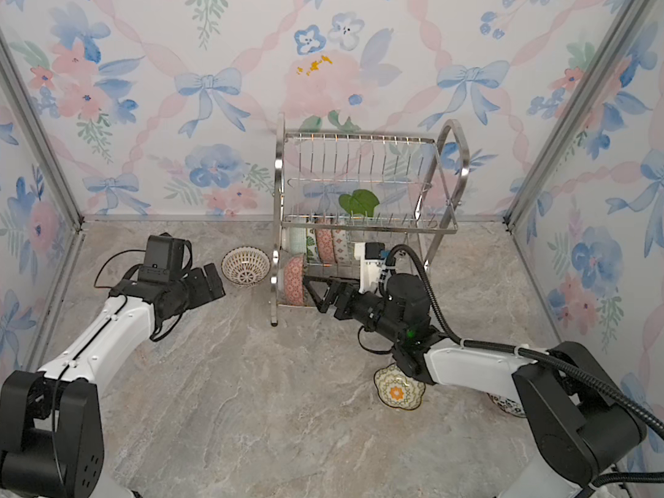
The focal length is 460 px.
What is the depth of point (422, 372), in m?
0.701
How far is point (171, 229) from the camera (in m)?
1.213
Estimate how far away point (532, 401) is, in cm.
49.5
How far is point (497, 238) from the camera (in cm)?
119.7
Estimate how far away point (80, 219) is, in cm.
125.3
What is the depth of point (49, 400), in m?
0.489
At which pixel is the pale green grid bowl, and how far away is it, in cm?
(298, 235), 101.7 cm
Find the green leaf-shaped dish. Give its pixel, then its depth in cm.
(362, 202), 87.4 cm
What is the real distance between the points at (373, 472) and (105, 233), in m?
0.862
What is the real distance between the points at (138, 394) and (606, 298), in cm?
97.1
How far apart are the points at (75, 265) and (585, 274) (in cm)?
118.7
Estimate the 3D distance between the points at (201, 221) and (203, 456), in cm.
61.1
